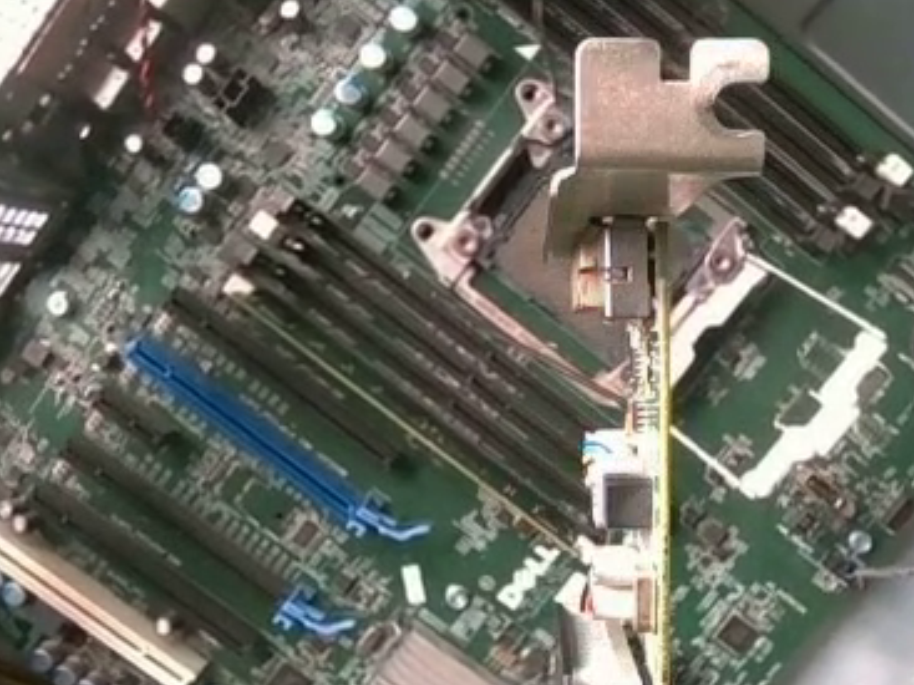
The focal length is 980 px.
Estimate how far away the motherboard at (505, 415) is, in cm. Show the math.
Physical size ≈ 28.4 cm
Edge pixels: (131, 133), (811, 646)
Size in the image = √((811 − 131)² + (646 − 133)²) = 852 px
Distance from the camera = focal length × physical size / size in the image = 980 × 28.4 / 852 = 32.7 cm
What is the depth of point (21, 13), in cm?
26.5
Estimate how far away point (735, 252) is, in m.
0.321
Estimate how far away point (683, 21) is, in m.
0.313
